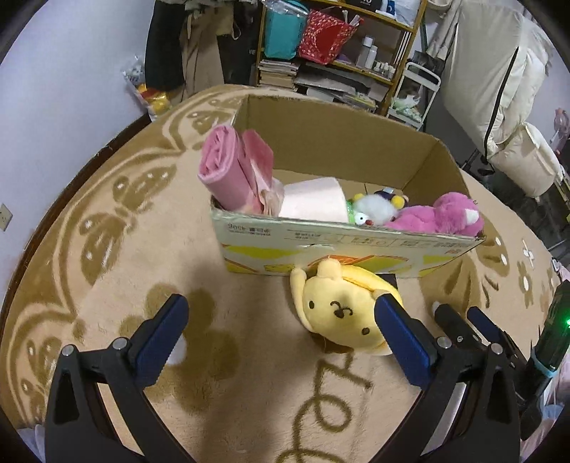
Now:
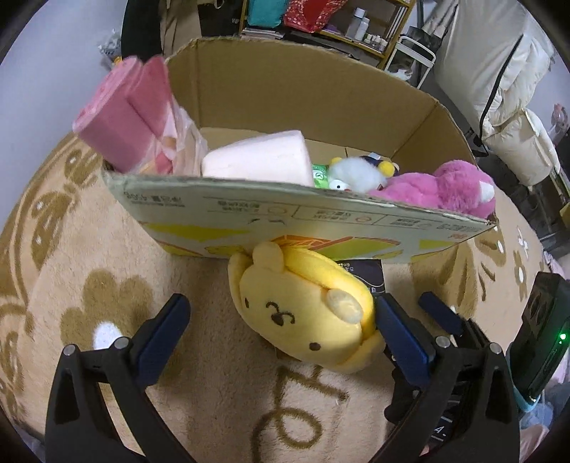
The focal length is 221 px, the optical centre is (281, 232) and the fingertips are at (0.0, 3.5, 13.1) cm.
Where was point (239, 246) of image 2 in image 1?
[292, 264]
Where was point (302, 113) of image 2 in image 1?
[331, 156]
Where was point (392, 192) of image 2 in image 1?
[401, 222]
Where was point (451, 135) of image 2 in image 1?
[449, 168]
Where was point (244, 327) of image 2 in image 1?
[292, 327]
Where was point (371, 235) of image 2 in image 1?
[387, 254]
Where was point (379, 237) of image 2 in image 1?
[392, 255]
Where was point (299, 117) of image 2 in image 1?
[328, 160]
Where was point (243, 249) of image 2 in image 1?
[294, 266]
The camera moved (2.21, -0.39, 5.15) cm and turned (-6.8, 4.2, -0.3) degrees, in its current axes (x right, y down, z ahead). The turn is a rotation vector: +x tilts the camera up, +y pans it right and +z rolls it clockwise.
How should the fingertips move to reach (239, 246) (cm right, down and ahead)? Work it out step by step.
Same point in image 1: (292, 264)
Lens distortion: small
With the camera's turn undone = (292, 264) rotated by (6.8, -4.2, 0.3) degrees = (276, 238)
Parallax in x = 276 − 239 = 37 px
Pixels from centre = 276 − 281 = -5 px
Depth = (focal length × move right − pixels from centre × move ahead) ÷ parallax = (221 × 2.21 − (-5) × 5.15) ÷ 37 = (488.41 − (-25.75)) ÷ 37 = 514.16 ÷ 37 = 13.9 cm
Right of the camera = (x − centre x) × depth ÷ focal length = (239 − 281) × 13.9 ÷ 221 = -2.6 cm
Down from the camera = (y − centre y) × depth ÷ focal length = (246 − 232) × 13.9 ÷ 221 = 0.9 cm
From the fingertips = (right, down, depth) − fingertips = (-2.6, 0.9, 13.9) − (0.0, 3.5, 13.1) = (-2.6, -2.6, 0.8) cm
Between the fingers? no
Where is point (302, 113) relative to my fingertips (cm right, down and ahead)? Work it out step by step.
Same point in image 1: (331, 156)
Lens distortion: too large to triangulate
Estimated depth ≈ 19.7 cm
Right of the camera ≈ 2.0 cm
Down from the camera ≈ -12.0 cm
From the fingertips = (right, down, depth) − fingertips = (2.0, -12.0, 19.7) − (0.0, 3.5, 13.1) = (2.0, -15.5, 6.6) cm
Between the fingers? no
